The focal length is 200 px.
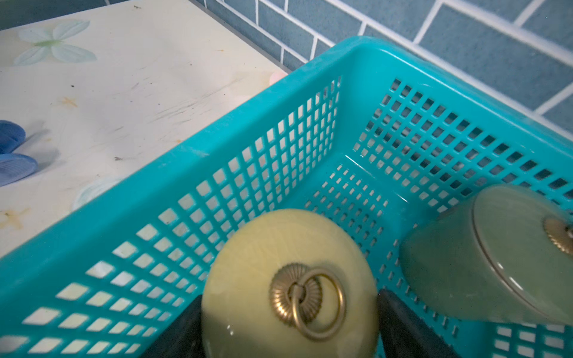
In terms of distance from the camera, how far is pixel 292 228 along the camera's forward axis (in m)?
0.083

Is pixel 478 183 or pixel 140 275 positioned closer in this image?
pixel 140 275

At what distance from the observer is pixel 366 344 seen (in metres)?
0.073

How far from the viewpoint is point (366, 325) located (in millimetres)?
75

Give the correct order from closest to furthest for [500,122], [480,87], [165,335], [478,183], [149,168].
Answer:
[165,335], [149,168], [500,122], [478,183], [480,87]

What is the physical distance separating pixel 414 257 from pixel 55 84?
440 mm

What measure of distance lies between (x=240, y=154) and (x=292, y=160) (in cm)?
7.6

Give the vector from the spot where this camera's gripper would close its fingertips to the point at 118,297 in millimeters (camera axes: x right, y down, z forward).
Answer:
(-85, 2, 4)

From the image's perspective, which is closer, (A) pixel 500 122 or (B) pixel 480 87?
(A) pixel 500 122

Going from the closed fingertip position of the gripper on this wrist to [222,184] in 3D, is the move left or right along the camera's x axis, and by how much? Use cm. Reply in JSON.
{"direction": "left", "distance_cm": 3.9}

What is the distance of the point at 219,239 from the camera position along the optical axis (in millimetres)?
145

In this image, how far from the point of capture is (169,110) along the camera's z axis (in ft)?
0.837

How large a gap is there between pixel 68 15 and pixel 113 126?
244 mm

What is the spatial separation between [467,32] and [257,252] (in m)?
0.267

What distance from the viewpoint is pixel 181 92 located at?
0.897 ft

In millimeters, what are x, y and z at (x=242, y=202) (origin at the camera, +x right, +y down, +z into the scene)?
(-33, 12, 144)

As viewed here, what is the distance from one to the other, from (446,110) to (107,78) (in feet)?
1.280

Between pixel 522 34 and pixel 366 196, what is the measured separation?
181 millimetres

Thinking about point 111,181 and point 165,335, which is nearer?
point 165,335

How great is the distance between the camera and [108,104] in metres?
0.245

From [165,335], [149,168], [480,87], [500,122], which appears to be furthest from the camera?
[480,87]

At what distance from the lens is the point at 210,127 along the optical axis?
108 millimetres

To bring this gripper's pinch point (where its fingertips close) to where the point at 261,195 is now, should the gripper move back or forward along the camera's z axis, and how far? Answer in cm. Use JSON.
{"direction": "forward", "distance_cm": 7.0}

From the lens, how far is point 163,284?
12.2cm

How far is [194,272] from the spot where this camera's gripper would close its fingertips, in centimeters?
8.8

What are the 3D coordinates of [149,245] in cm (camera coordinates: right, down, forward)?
(-6.8, 2.8, 9.9)

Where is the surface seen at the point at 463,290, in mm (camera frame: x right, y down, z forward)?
(120, 68, 137)
